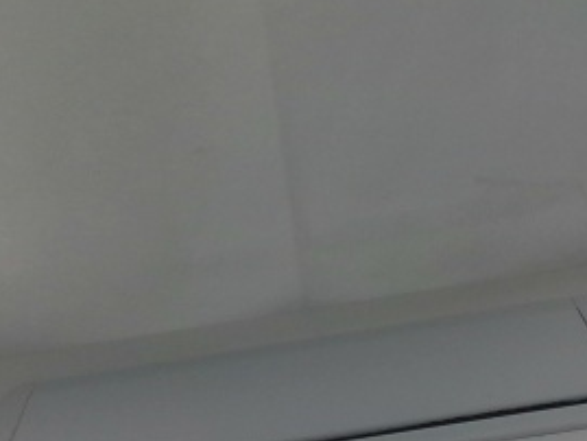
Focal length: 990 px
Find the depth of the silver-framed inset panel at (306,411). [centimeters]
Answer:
About 47.8 centimeters.
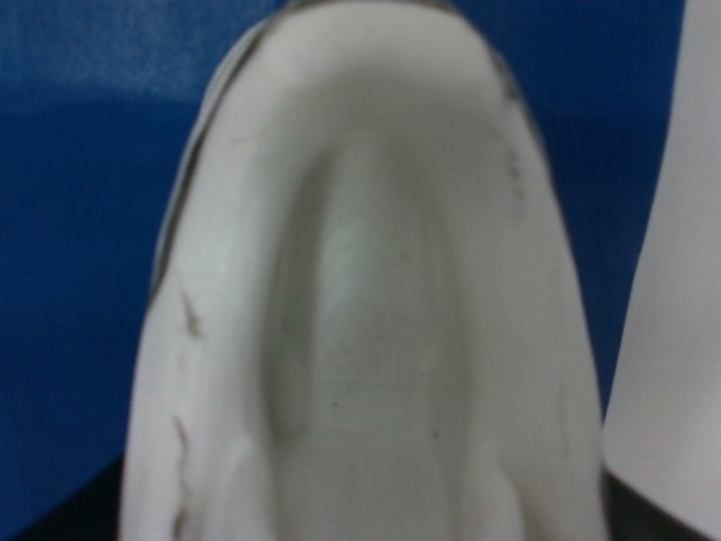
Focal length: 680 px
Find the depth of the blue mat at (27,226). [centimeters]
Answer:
About 11.7 centimeters.
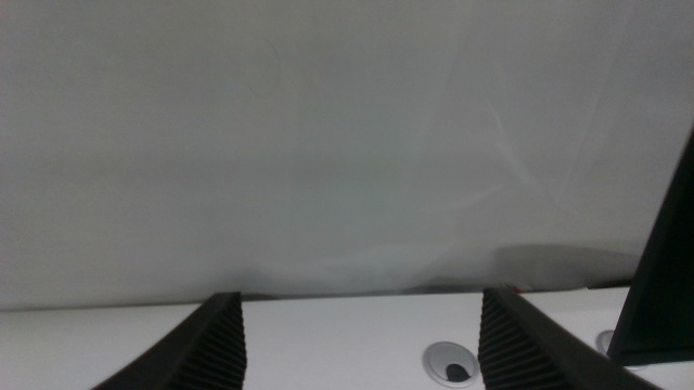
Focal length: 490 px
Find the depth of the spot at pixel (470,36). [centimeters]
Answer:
About 47.2 centimeters.
